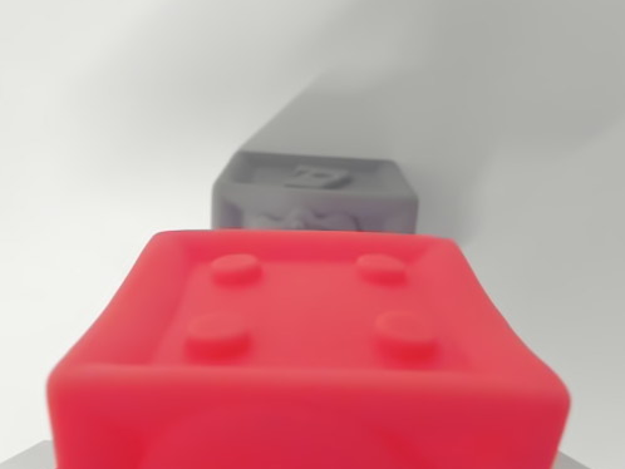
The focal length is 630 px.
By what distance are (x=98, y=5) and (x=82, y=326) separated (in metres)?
0.11

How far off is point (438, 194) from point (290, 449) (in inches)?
6.28

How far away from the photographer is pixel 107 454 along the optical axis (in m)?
0.07

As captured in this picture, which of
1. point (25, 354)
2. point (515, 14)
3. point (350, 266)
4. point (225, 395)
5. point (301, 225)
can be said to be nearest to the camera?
point (225, 395)

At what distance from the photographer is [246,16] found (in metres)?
0.20

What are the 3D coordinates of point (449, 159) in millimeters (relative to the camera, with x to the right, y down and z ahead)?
(46, -25, 215)

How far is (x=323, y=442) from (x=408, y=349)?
1.4 centimetres

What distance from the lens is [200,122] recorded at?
211 millimetres

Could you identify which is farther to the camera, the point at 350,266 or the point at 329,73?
the point at 329,73

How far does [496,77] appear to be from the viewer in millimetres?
207

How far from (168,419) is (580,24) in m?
0.19

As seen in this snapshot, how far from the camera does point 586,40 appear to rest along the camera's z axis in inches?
8.00

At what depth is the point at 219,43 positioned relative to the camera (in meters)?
0.20

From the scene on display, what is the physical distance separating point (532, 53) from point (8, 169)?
177mm

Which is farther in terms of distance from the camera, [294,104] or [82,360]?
[294,104]

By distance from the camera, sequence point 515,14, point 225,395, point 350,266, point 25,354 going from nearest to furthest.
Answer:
point 225,395 < point 350,266 < point 515,14 < point 25,354

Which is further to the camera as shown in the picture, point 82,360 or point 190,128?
point 190,128

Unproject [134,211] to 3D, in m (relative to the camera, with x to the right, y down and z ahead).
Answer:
(-0.061, -0.008, 0.220)

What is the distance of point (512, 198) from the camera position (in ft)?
0.72

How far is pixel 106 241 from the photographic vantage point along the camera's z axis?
0.22m

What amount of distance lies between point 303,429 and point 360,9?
161 millimetres

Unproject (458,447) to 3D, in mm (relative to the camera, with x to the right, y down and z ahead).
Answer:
(16, 24, 71)

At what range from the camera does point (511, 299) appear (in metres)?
0.23
